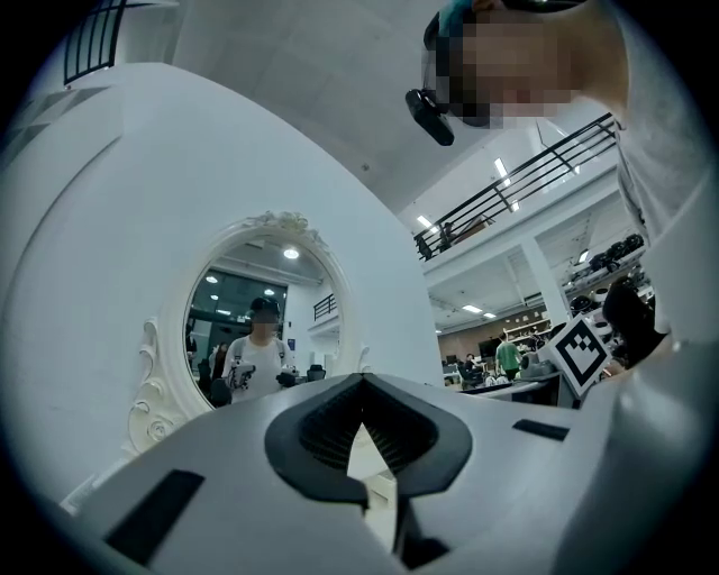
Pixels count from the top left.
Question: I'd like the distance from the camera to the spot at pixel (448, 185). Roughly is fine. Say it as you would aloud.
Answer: twelve feet

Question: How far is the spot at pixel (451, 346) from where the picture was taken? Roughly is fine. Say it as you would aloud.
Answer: nineteen feet

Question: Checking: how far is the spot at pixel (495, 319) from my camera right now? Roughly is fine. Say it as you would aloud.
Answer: seventeen feet

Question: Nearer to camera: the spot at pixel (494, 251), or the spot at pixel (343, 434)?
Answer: the spot at pixel (343, 434)

